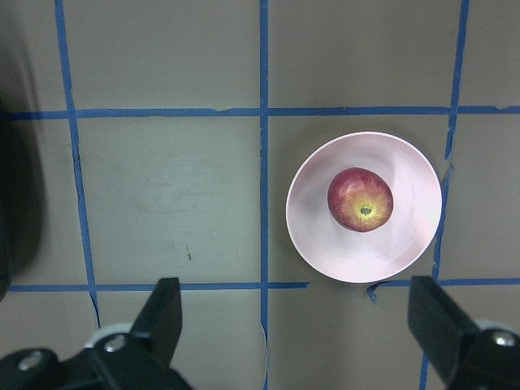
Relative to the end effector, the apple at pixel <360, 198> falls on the right.
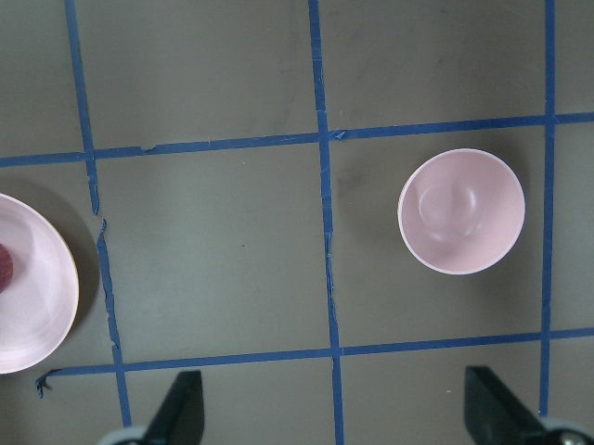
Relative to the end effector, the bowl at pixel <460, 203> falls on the right.
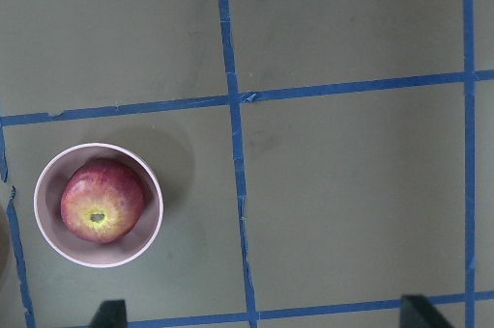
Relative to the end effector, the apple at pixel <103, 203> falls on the left.
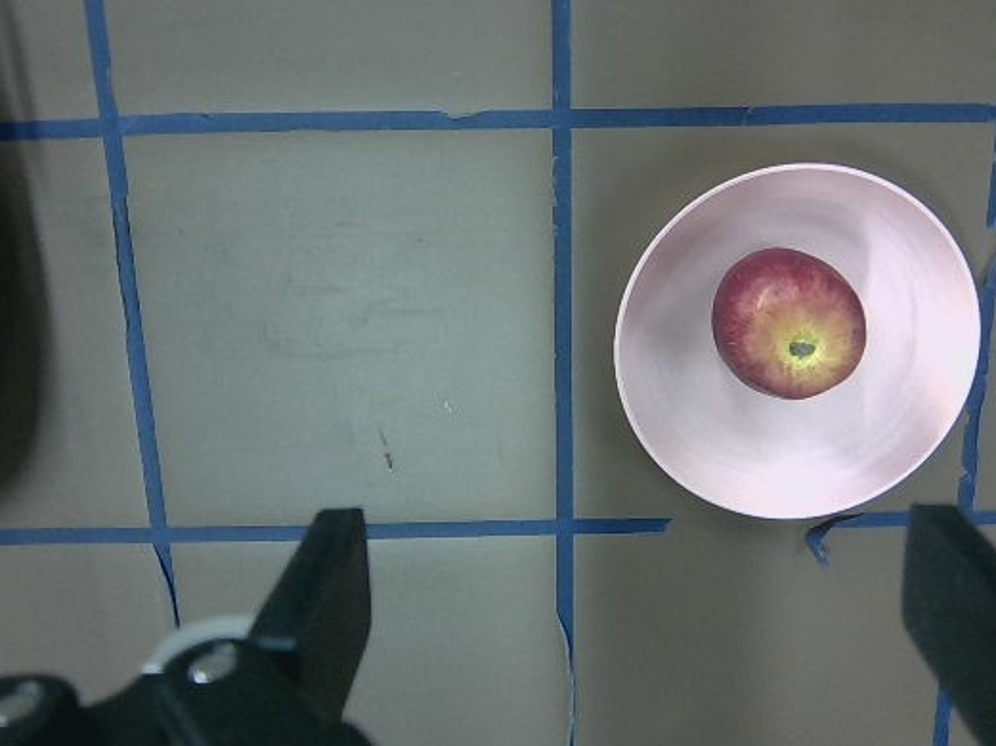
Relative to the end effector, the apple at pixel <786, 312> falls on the right.
